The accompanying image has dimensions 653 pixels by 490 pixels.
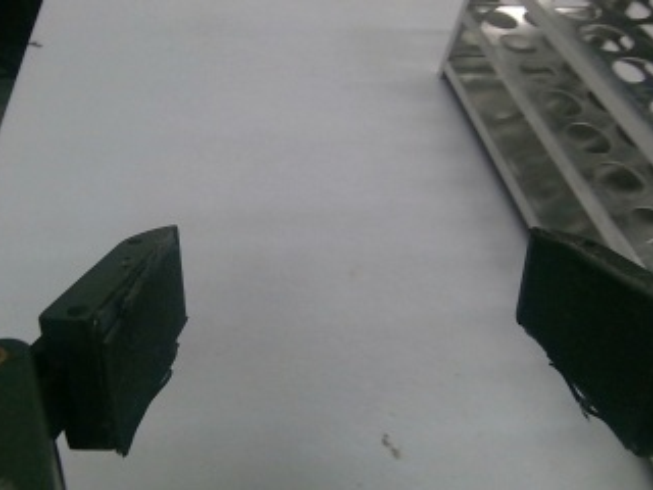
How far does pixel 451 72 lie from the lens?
261 millimetres

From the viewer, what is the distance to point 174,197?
196 mm

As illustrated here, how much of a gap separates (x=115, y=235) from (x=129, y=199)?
2.0 centimetres

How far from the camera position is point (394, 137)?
23.8 cm

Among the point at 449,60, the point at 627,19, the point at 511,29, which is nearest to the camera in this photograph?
the point at 627,19

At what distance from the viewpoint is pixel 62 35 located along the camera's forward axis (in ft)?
0.848

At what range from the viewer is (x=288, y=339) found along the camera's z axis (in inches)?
6.44

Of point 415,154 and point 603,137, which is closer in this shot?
point 603,137

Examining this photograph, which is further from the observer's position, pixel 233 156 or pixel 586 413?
pixel 233 156

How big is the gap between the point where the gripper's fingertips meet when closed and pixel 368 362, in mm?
66

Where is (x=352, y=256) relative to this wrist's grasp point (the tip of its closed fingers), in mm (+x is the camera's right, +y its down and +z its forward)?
(6, 3, 78)

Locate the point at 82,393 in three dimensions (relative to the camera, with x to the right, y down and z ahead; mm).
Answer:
(-37, 22, 65)

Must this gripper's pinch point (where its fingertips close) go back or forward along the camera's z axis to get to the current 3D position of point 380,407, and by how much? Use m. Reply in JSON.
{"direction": "forward", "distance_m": 0.041}

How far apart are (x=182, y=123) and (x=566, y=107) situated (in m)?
0.176

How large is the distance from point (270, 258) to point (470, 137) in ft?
0.444

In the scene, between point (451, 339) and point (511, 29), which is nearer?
point (451, 339)

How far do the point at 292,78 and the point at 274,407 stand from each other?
18.8cm

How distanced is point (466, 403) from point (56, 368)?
135mm

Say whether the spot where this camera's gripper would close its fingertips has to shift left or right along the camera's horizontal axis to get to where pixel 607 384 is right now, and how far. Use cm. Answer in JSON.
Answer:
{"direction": "right", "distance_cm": 4.4}

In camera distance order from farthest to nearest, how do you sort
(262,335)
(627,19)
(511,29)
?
(511,29)
(627,19)
(262,335)

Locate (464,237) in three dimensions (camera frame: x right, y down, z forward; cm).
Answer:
(6.2, -0.3, 20.3)

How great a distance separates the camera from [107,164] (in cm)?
20.2

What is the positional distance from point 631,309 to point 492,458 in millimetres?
95

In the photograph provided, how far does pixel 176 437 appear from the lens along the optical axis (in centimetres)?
13.9

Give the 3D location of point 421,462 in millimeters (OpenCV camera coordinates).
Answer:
(31, 70, 144)

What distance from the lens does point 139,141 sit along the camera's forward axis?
21.3 centimetres

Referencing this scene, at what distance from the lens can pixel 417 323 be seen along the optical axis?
17.4cm
